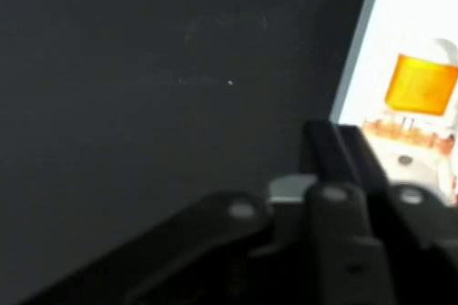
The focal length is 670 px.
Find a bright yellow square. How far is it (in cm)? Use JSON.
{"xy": [423, 81], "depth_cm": 23.0}
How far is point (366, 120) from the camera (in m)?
0.240
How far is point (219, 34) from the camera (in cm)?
27.6
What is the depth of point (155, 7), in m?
0.276
